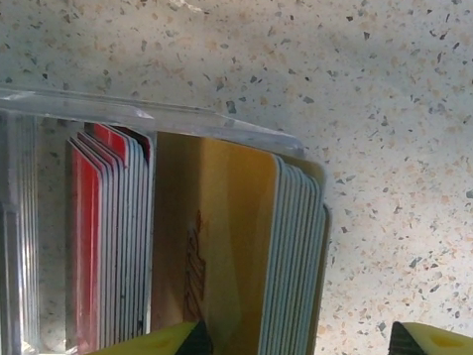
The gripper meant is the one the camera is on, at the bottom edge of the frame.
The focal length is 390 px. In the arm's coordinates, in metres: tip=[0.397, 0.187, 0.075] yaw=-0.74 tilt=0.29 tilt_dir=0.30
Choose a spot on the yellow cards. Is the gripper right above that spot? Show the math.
Yellow cards: at (223, 253)
Going straight down, the gripper lands at: (299, 341)
Offset right in the picture ≈ -0.017 m
Offset up in the picture ≈ 0.022 m
Picture right, in the arm's axes = (cos(yaw), sin(yaw)) = (cos(-0.74), sin(-0.74)) = (0.738, -0.674)
Picture up, in the arm's axes = (-sin(yaw), cos(yaw)) = (0.674, 0.738)
Move = offset right · picture right + offset up · picture up = -0.017 · (0.738, -0.674) + 0.022 · (0.674, 0.738) = (0.002, 0.028) m
Target = tip + move = (0.397, 0.187) + (0.002, 0.028) = (0.399, 0.215) m
Length of the move = √(0.002² + 0.028²) = 0.028 m
Lined up (within 0.02 m)? 0.028 ≥ 0.02, so no
